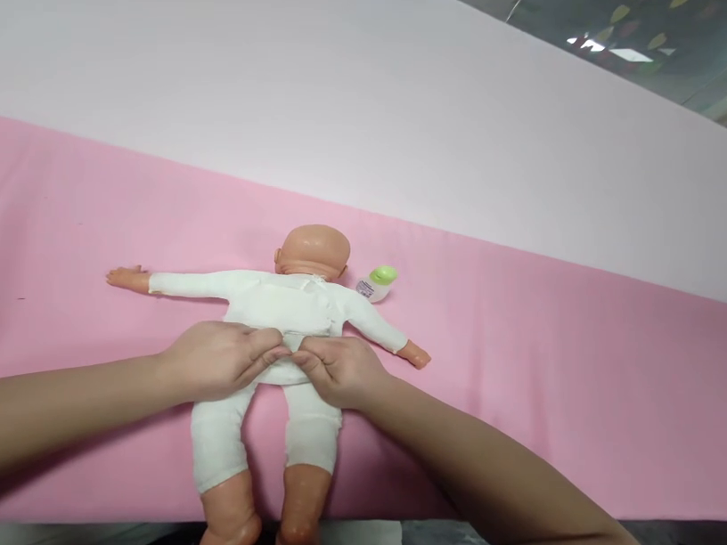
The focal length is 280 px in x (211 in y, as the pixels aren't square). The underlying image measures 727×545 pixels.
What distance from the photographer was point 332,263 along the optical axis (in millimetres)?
433

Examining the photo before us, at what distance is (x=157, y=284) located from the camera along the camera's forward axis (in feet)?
1.119

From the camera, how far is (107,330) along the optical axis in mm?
276

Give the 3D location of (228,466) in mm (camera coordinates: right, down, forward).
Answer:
(-114, 217, 212)

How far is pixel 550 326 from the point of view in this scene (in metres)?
0.742

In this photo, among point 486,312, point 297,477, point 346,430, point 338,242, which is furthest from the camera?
point 486,312

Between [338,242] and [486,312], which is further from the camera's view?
[486,312]

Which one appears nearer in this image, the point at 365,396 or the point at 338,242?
the point at 365,396

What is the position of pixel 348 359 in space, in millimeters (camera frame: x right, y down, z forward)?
(-17, 116, 278)

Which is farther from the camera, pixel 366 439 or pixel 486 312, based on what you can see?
pixel 486 312

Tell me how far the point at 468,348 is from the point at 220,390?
433mm

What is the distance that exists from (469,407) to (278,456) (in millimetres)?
279

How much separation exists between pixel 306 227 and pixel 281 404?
310mm

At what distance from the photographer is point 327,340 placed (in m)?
0.298

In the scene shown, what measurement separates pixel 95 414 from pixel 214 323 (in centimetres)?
12.7

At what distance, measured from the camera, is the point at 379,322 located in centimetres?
41.7

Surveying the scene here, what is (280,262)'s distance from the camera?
1.374ft

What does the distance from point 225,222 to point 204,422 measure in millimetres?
467

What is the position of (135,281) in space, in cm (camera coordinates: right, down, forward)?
(-31.3, 1.5, 33.7)

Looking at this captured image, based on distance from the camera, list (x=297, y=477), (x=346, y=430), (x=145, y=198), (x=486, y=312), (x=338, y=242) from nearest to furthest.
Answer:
(x=297, y=477) → (x=346, y=430) → (x=338, y=242) → (x=145, y=198) → (x=486, y=312)

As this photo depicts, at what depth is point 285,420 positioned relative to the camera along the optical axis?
0.971ft

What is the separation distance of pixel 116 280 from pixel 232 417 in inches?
11.29

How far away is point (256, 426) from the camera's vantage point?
0.280m
